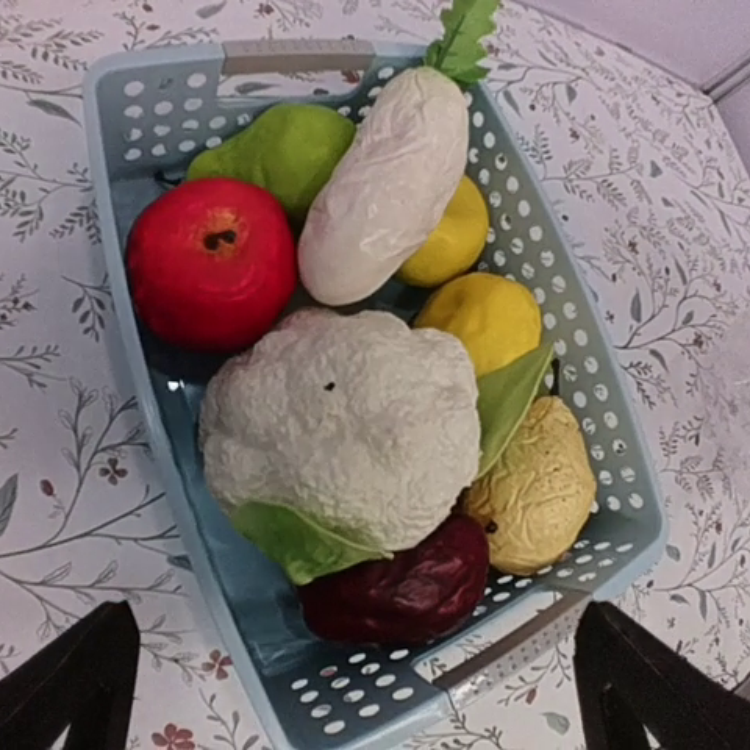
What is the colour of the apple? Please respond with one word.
Red

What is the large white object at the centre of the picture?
An artificial cauliflower

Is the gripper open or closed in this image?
The gripper is open.

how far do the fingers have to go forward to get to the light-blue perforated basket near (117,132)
Something like 18 centimetres.

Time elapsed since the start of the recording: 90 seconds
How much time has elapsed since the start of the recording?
The elapsed time is 90 seconds.

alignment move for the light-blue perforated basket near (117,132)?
Move 11 centimetres to the left and 9 centimetres up.

